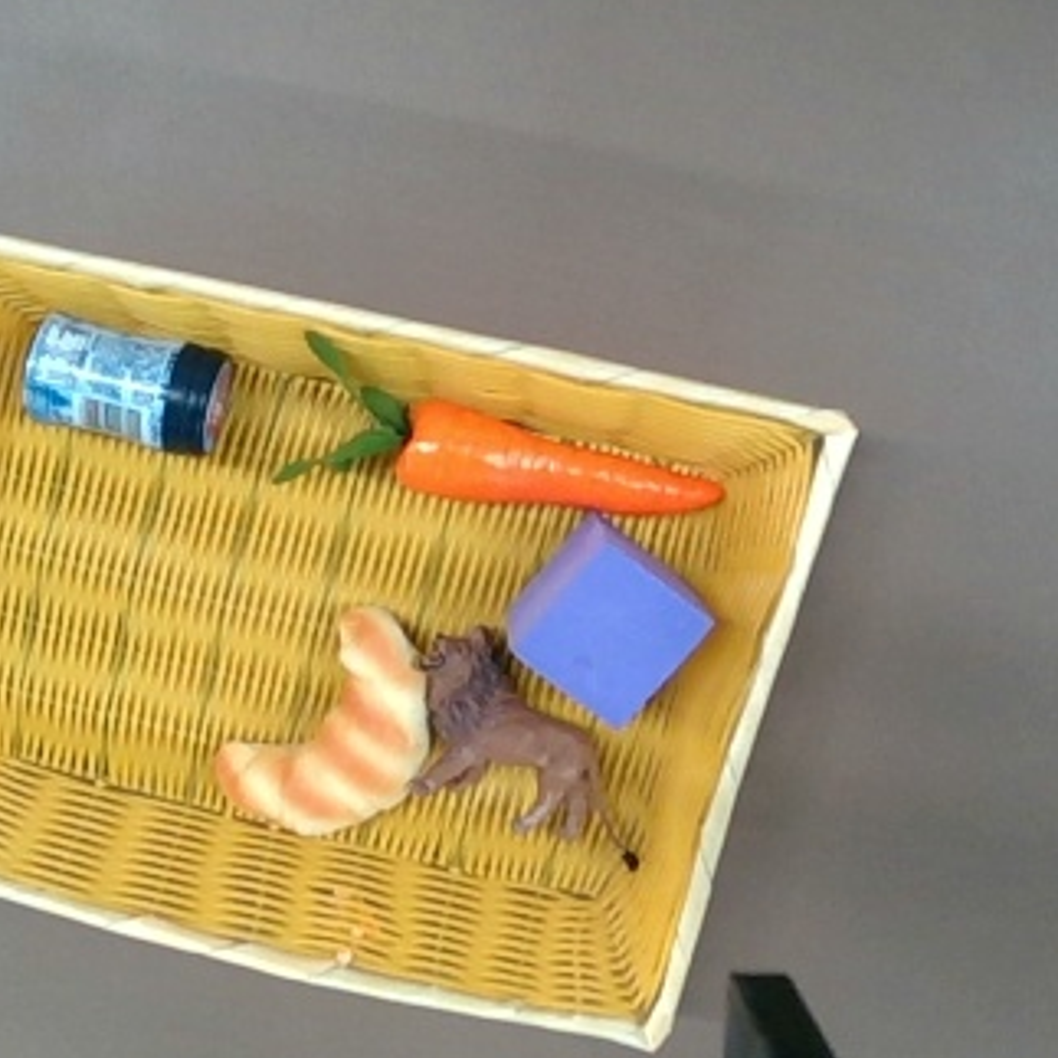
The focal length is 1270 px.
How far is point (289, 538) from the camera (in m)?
0.590
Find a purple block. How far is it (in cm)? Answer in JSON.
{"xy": [607, 623], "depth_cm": 53.5}
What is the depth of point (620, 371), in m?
0.502
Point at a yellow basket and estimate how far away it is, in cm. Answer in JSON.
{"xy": [90, 607], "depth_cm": 60.4}
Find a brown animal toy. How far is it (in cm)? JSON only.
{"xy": [483, 722], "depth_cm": 57.6}
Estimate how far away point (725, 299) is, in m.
0.559
